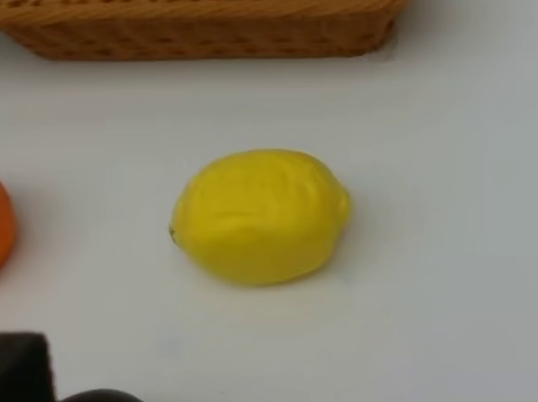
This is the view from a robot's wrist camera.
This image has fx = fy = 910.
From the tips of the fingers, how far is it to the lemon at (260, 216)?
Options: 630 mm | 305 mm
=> 305 mm
